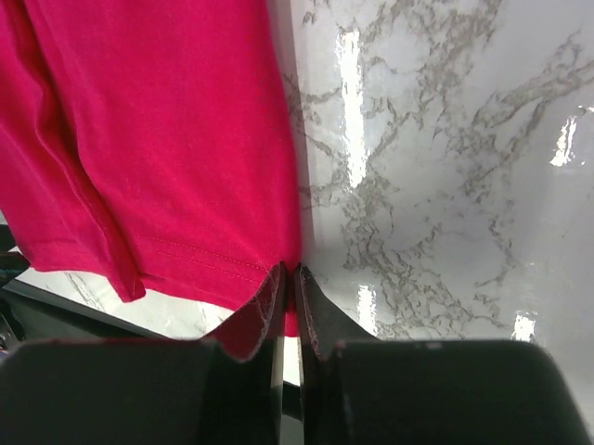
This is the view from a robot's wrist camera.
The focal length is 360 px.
### Tell me how far into the scene pixel (x=34, y=59) sits, measured from the camera.
I'd say 15.7 cm.

### So which is further, pixel (x=237, y=254) or pixel (x=344, y=120)?
It would be pixel (x=237, y=254).

### Distance of pixel (x=218, y=91) from the lens?
The depth is 12.5 cm.

### Report the depth value at pixel (x=284, y=257).
14.4 cm or so.

### What is the depth value of pixel (x=455, y=95)?
Roughly 9.6 cm.

### Roughly how far is pixel (x=273, y=91) from pixel (x=344, y=120) in the actual scene?
About 2.5 cm apart.

### Work out how far pixel (x=273, y=91) is from the camera's viewpoint.
Close to 11.7 cm.

### Could you work out the distance between pixel (x=237, y=254) and pixel (x=218, y=91)?
They're about 6.8 cm apart.

